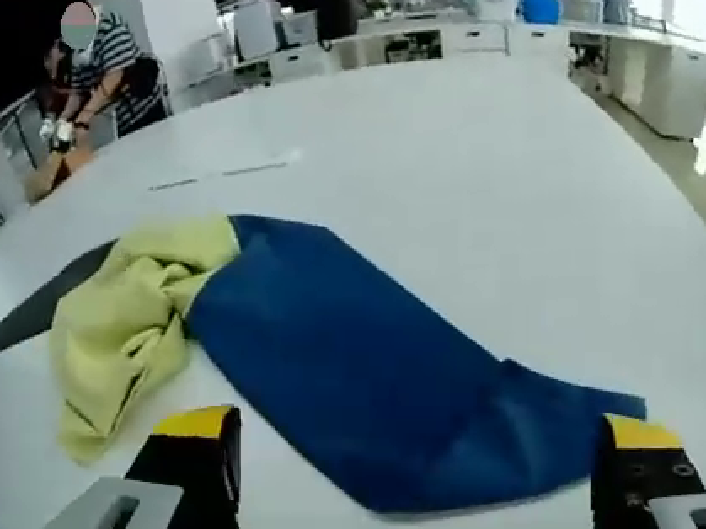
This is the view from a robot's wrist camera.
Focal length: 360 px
[request] The point at column 341, row 0 closer than 4000 mm to the lens? Yes or no?
[reply] yes
[request] Now determine: the point at column 681, row 103 or the garment located at column 346, row 361, which is farther from the camera?
[reply] the point at column 681, row 103
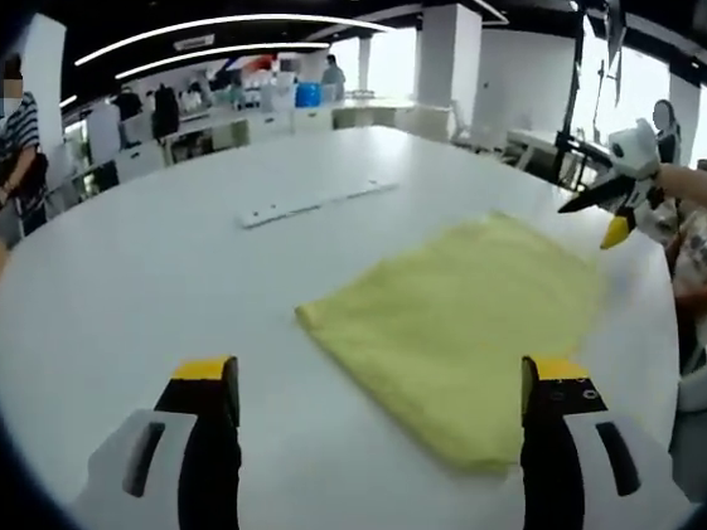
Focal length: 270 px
[request] The yellow garment located at column 468, row 329 closer than 91 mm to the lens? Yes or no?
[reply] no
[request] Now determine: the point at column 521, row 122 or the narrow white strip located at column 316, row 203, which is farther from the camera?
[reply] the point at column 521, row 122
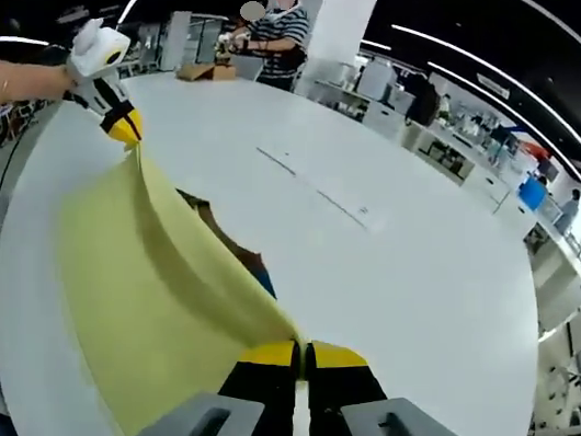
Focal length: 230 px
[request] The person located at column 281, row 33 closer than 890 mm to the lens? Yes or no?
[reply] no
[request] Now determine: the point at column 499, row 237 or the garment located at column 148, row 288, which is farther from the camera?
[reply] the point at column 499, row 237
